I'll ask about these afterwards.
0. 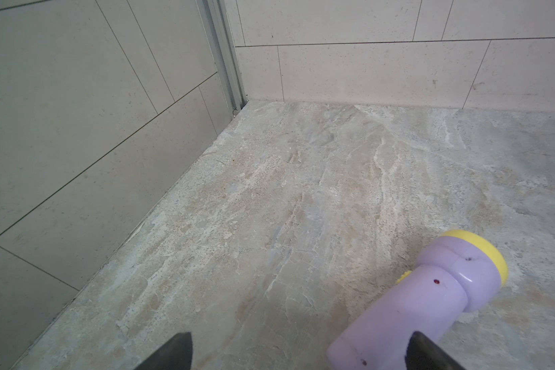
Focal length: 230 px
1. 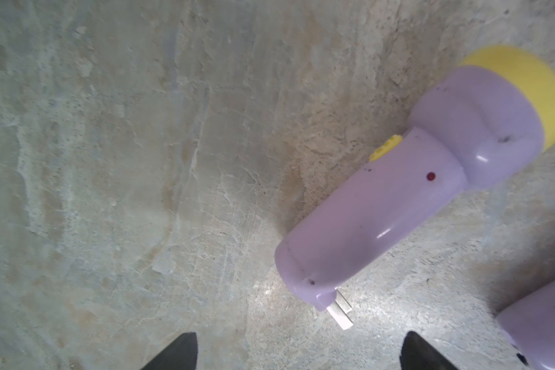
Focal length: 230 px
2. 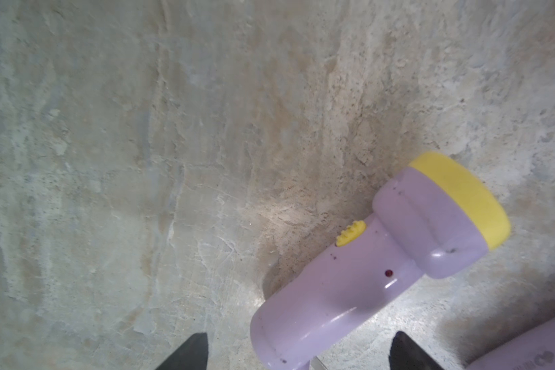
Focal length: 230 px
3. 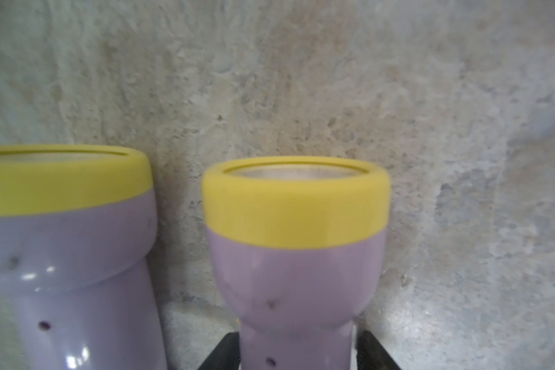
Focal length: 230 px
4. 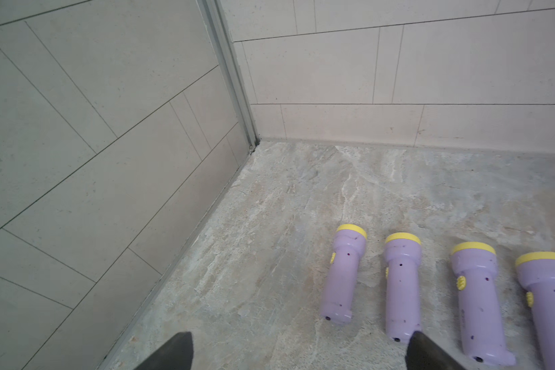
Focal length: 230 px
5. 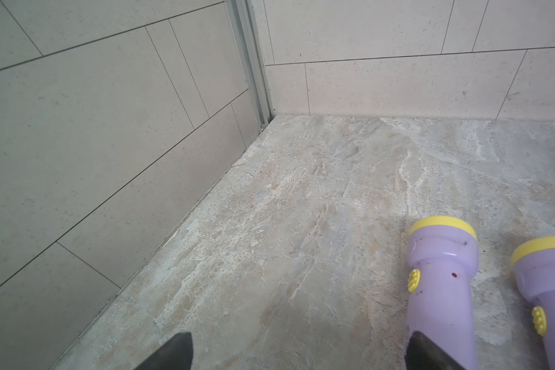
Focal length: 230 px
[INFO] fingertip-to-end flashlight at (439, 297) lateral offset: right 8.6cm
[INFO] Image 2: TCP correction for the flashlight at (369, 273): right 3.0cm / up 2.3cm
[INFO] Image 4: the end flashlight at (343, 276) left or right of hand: right
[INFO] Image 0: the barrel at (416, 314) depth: 12.8cm
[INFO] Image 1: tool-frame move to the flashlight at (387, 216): right 3.8cm / up 4.2cm / forward 2.4cm
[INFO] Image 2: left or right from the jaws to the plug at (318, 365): right
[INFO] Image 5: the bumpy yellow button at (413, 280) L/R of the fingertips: right
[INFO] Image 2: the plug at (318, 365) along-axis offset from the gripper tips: 2.8cm
